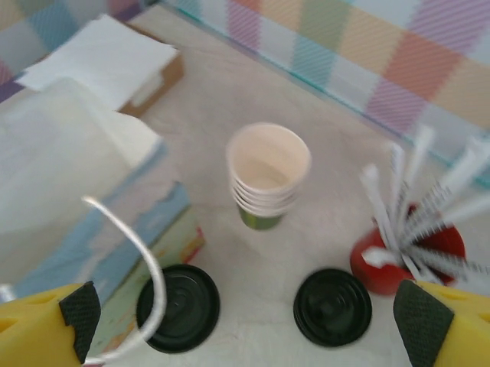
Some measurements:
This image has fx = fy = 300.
Input: distance gripper fingertips→the black lid near (332, 302), in centimeters? Number only.
Output: 32.5
